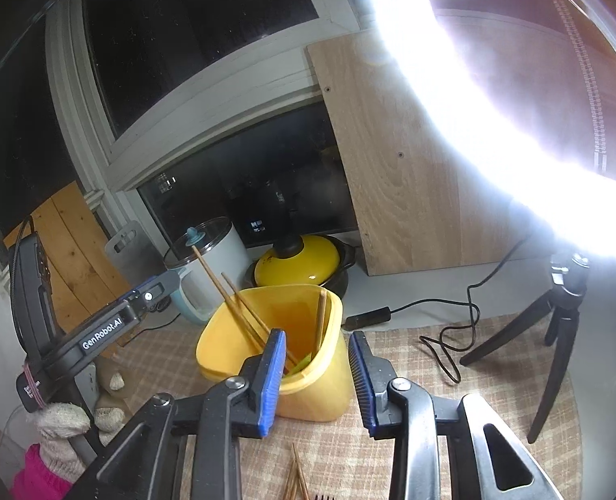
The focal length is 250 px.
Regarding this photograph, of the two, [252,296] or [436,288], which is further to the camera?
[436,288]

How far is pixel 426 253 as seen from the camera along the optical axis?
39.7 centimetres

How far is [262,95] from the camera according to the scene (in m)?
0.36

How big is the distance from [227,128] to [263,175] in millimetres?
137

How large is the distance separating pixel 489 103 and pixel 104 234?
884 millimetres

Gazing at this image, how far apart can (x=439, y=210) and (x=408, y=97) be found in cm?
18.2

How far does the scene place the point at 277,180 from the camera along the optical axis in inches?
20.76

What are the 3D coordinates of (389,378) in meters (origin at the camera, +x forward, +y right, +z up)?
(0.078, 0.029, -0.046)

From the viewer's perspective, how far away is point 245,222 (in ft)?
2.00

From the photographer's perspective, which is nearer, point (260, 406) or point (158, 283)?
point (260, 406)

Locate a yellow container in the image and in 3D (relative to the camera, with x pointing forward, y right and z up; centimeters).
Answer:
(237, 337), at (27.6, -8.4, -10.3)

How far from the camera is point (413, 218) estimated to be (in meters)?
0.38

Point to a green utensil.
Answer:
[302, 363]

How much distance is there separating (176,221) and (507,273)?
0.82m

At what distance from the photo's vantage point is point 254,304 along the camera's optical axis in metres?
0.28

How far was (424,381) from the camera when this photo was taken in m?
0.25

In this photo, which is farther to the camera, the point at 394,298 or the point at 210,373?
the point at 394,298

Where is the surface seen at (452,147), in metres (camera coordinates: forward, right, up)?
(0.303, 0.211, 0.156)

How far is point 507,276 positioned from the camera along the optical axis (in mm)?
326
